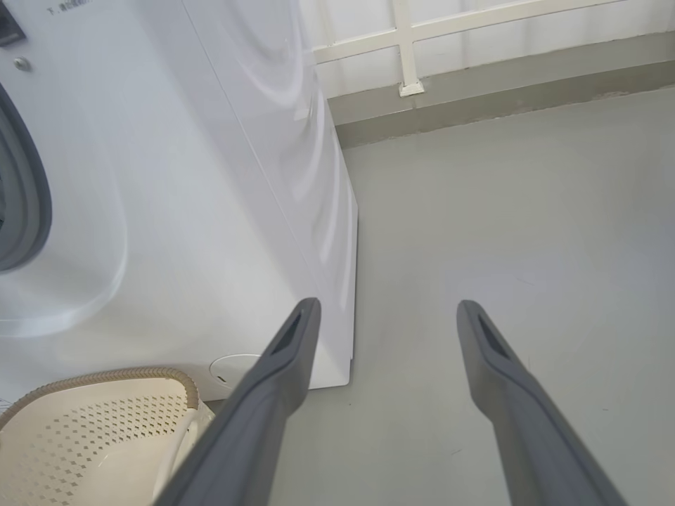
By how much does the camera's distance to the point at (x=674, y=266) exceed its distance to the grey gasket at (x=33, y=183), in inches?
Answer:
5.4 inches
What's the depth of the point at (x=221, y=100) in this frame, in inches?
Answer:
9.4 inches
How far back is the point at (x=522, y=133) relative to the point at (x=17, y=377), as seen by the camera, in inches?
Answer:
11.6 inches
